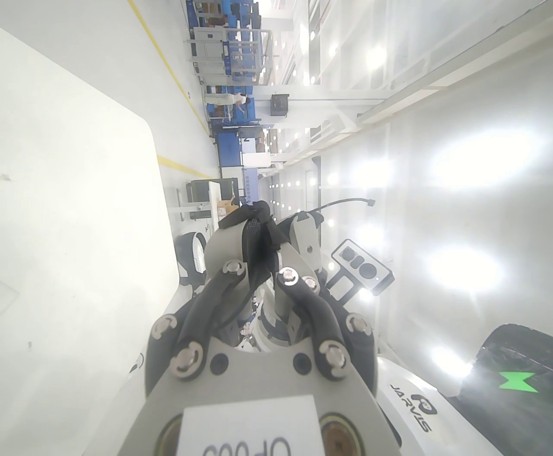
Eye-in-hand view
**Question:** How far are pixel (x=112, y=87) and pixel (x=89, y=122) from each other, in metres?
**Answer:** Pixel (x=112, y=87) and pixel (x=89, y=122) are 1.76 m apart.

**Question:** Is pixel (x=112, y=87) less than 0.6 m away from where the picture was taken? Yes or no?
**Answer:** no

**Question:** What's the depth to pixel (x=474, y=181), in metres?
**Answer:** From where the picture was taken, pixel (x=474, y=181) is about 3.28 m away.

**Question:** Who's closer to the camera, pixel (x=189, y=89) or pixel (x=89, y=122)?
**Answer:** Between pixel (x=189, y=89) and pixel (x=89, y=122), the one that comes first in depth is pixel (x=89, y=122).

**Question:** Need to know the nearer one: pixel (x=412, y=187) or pixel (x=382, y=247).
**Answer:** Of pixel (x=412, y=187) and pixel (x=382, y=247), the camera is closer to pixel (x=412, y=187).

**Question:** In the actual world, pixel (x=96, y=38) is how far from pixel (x=412, y=187), in metres?
**Answer:** The straight-line distance between pixel (x=96, y=38) and pixel (x=412, y=187) is 5.22 m.

**Question:** Say how far pixel (x=382, y=247) is from pixel (x=189, y=89). Answer in metres.
**Answer:** distance from pixel (x=382, y=247) to pixel (x=189, y=89) is roughly 5.65 m

**Question:** 0.8 m: is pixel (x=96, y=38) farther than that from the camera? Yes or no?
**Answer:** yes

